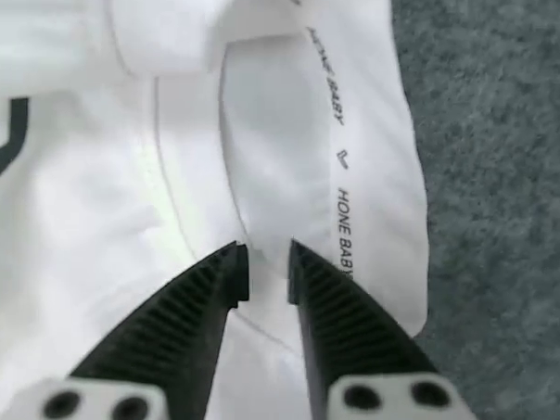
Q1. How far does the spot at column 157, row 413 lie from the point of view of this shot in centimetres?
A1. 7.0

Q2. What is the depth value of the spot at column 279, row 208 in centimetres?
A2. 12.9

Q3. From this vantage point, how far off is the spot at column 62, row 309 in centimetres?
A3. 13.4

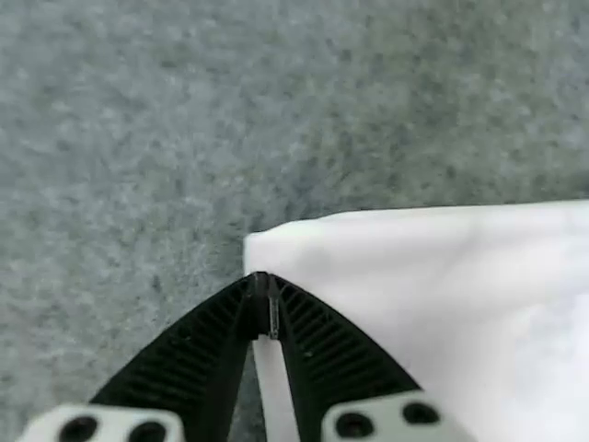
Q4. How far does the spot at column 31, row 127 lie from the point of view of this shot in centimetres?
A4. 11.2

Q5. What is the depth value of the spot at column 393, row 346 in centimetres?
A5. 13.0

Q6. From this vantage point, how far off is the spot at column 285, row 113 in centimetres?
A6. 12.3

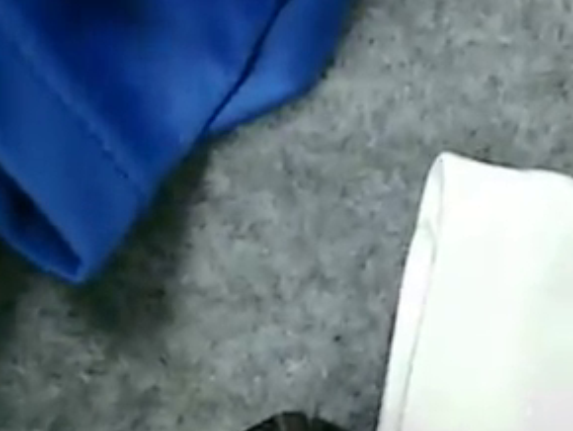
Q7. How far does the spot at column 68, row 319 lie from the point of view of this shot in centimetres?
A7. 13.3

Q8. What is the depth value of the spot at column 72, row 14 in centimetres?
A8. 12.0

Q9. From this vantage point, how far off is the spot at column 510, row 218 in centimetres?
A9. 13.3

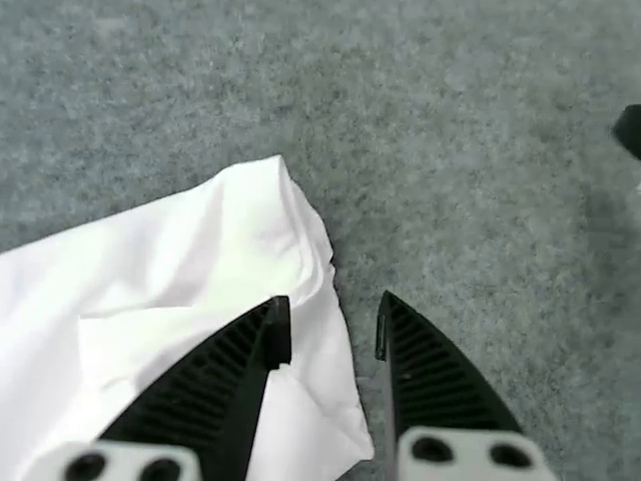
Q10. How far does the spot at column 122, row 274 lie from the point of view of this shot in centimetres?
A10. 19.0

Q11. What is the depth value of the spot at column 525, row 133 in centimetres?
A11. 27.1

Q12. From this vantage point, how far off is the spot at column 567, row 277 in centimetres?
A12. 24.9

